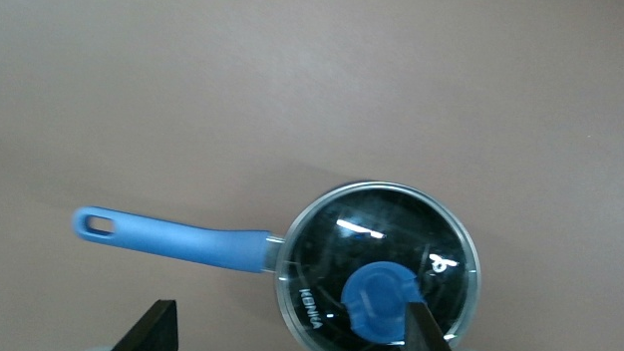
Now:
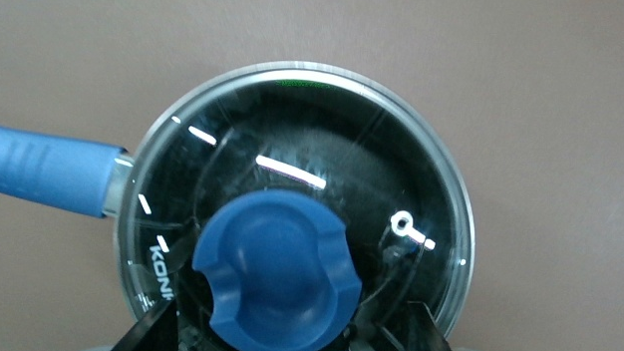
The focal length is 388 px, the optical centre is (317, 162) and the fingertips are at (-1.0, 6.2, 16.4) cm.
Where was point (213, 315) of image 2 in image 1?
[352, 324]
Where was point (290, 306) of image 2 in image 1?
[390, 316]
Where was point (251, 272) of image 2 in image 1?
[370, 301]
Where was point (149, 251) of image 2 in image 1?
[298, 292]
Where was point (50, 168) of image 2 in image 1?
[235, 249]
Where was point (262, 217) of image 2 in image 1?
[373, 274]
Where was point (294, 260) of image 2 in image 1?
[390, 293]
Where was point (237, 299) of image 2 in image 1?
[364, 315]
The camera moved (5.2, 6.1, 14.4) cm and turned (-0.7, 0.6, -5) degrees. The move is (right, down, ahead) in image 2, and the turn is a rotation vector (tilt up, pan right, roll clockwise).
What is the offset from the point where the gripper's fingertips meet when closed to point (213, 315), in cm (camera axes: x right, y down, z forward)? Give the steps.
Same point in image 1: (352, 324)
Lens distortion: small
Corrected for the turn = (352, 324) rotated by (0.7, -0.6, 5) degrees = (334, 321)
Parallax in x = 334 - 213 = 121 px
Pixels from centre = 334 - 317 = 17 px
Depth = (focal length * move right - pixels from centre * move ahead) / parallax = (388 * 5.2 - 17 * 14.4) / 121 = (2017.6 - 244.8) / 121 = 1772.8 / 121 = 14.7 cm
Right of the camera = (x - centre x) * depth / focal length = (213 - 317) * 14.7 / 388 = -3.9 cm
Down from the camera = (y - centre y) * depth / focal length = (315 - 162) * 14.7 / 388 = 5.8 cm
From the fingertips = (right, down, depth) - fingertips = (-3.9, 5.8, 14.7) - (-1.0, 6.2, 16.4) = (-2.9, -0.4, -1.7) cm
Between the fingers? maybe
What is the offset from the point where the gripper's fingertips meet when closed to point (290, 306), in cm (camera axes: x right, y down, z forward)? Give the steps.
Same point in image 1: (390, 316)
Lens distortion: small
Corrected for the turn = (390, 316) rotated by (0.7, -0.6, 5) degrees = (372, 316)
Parallax in x = 372 - 290 = 82 px
Pixels from centre = 372 - 317 = 55 px
Depth = (focal length * move right - pixels from centre * move ahead) / parallax = (388 * 5.2 - 55 * 14.4) / 82 = (2017.6 - 792) / 82 = 1225.6 / 82 = 14.9 cm
Right of the camera = (x - centre x) * depth / focal length = (290 - 317) * 14.9 / 388 = -1.0 cm
Down from the camera = (y - centre y) * depth / focal length = (306 - 162) * 14.9 / 388 = 5.5 cm
From the fingertips = (right, down, depth) - fingertips = (-1.0, 5.5, 14.9) - (-1.0, 6.2, 16.4) = (0.0, -0.7, -1.5) cm
Between the fingers? yes
